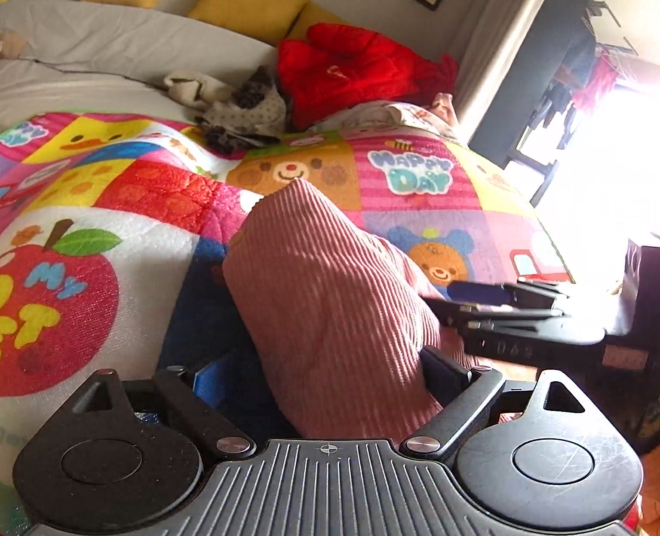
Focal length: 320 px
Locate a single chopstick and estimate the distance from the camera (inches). I can't tell, because I don't see any single chopstick.
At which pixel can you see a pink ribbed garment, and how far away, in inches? 326,300, 5.2 inches
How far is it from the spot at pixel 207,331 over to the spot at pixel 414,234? Close to 13.3 inches.
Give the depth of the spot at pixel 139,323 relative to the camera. That's 5.6 inches.
